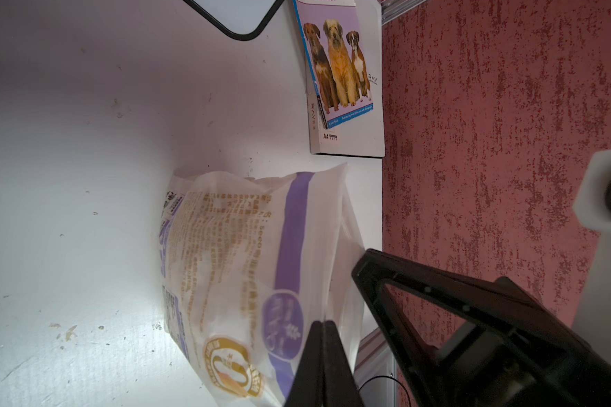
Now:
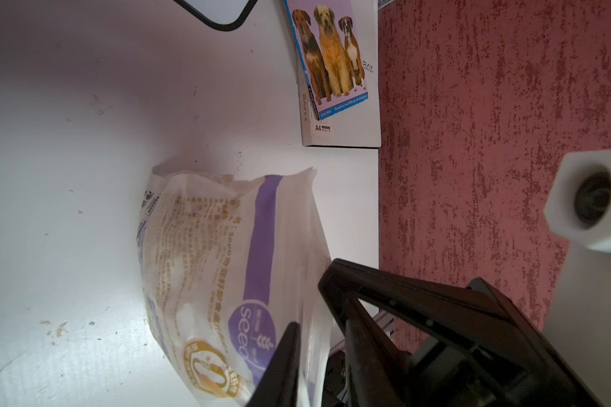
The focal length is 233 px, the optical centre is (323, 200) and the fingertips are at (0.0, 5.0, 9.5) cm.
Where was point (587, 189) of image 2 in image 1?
out of view
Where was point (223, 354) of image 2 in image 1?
[247, 349]
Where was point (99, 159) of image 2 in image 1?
[118, 162]
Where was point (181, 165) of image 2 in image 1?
[197, 170]
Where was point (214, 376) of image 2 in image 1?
[235, 375]
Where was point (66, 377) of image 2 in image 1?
[73, 383]
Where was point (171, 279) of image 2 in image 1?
[197, 273]
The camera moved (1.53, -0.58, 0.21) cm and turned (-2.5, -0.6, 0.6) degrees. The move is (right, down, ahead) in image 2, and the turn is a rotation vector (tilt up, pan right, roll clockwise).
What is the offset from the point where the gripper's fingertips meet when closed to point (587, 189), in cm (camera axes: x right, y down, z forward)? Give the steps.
In image 1: out of view, so can't triangulate
Estimated depth ~ 9.0 cm
Right of the camera = (x - centre x) * depth / focal length = (587 - 323) * 9.0 / 233 = 10.2 cm
Down from the camera = (y - centre y) * depth / focal length = (189 - 200) * 9.0 / 233 = -0.4 cm
Offset = (right, down, depth) - fingertips = (10.2, -0.4, 9.0) - (0.0, 5.0, 9.5) = (10.2, -5.4, -0.5) cm
Would closing now pinch that exact spot? no
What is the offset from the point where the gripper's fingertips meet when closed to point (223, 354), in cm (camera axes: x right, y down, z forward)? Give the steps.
In image 1: (247, 349)
Lens distortion: small
Corrected for the turn = (247, 349) rotated by (2.5, 0.6, -0.6) degrees = (253, 335)
Shift in x = 253 - 223 = 30 px
Pixels from centre = 253 - 323 = -70 px
Depth = (focal length * move right - pixels from centre * move ahead) / shift = (233 * 1.53 - (-70) * 0.21) / 30 = (356.49 - (-14.7)) / 30 = 371.19 / 30 = 12.4 cm
Right of the camera ~ -5.3 cm
Down from the camera ~ 7.7 cm
Offset = (right, down, depth) - fingertips = (-5.3, 7.7, 12.4) - (0.0, 5.0, 9.5) = (-5.3, 2.7, 2.9) cm
Would closing now pinch that exact spot? no
